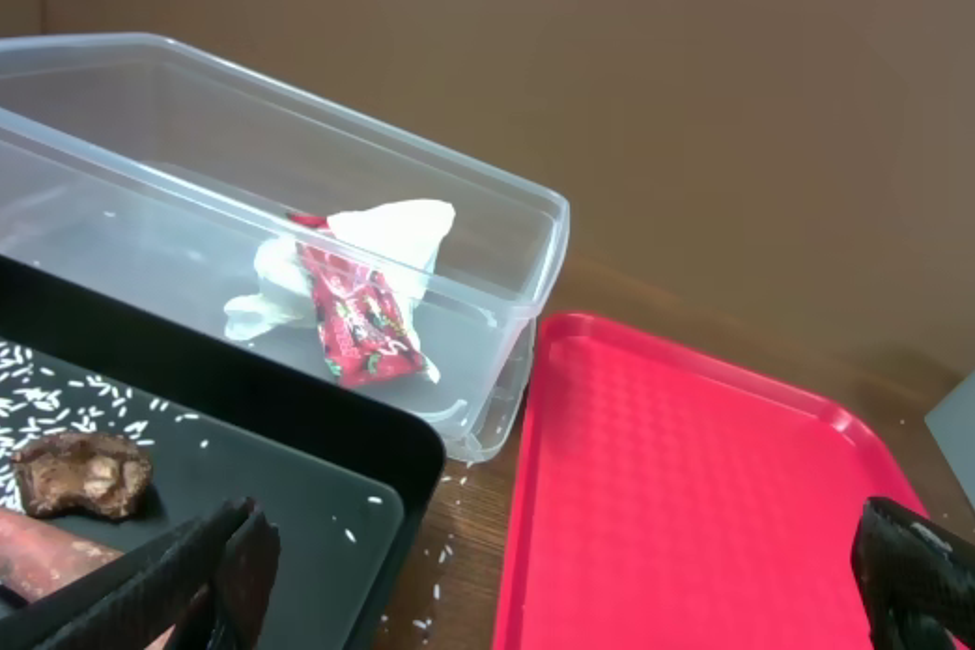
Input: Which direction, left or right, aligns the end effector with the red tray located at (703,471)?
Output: right
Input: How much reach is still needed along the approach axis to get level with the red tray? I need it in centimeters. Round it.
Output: 25
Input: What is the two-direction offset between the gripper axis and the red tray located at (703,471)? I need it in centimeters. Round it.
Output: 9 to the right; 20 down
